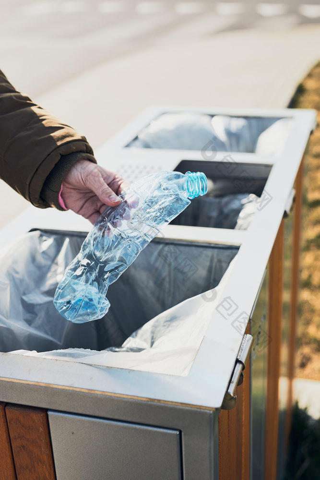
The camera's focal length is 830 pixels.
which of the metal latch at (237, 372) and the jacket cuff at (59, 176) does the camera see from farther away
The jacket cuff.
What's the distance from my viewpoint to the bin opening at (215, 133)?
178.7 cm.
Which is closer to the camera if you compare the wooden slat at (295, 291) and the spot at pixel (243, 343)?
The spot at pixel (243, 343).
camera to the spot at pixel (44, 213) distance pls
140.0 cm.
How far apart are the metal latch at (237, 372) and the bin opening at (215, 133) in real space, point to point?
84.5 cm.
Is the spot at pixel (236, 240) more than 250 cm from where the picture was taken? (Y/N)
N.
